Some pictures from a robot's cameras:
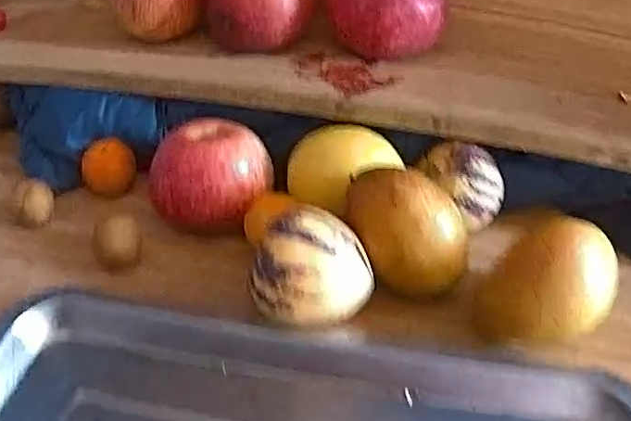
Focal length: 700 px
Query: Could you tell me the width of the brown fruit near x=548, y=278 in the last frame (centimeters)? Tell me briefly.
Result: Approximately 7.0 centimetres.
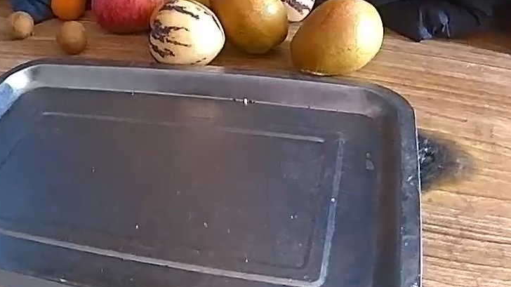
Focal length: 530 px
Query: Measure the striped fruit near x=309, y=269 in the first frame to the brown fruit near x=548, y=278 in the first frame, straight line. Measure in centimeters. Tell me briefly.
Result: Straight line: 10.3 centimetres.
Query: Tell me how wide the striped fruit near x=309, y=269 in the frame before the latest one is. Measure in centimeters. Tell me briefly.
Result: It measures about 5.3 centimetres.
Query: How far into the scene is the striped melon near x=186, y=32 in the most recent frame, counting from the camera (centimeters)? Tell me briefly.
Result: I'd say 36.1 centimetres.
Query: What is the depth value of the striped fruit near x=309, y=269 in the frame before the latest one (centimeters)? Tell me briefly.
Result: It's about 29.6 centimetres away.
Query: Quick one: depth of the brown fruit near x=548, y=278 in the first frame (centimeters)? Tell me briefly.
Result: Roughly 29.2 centimetres.
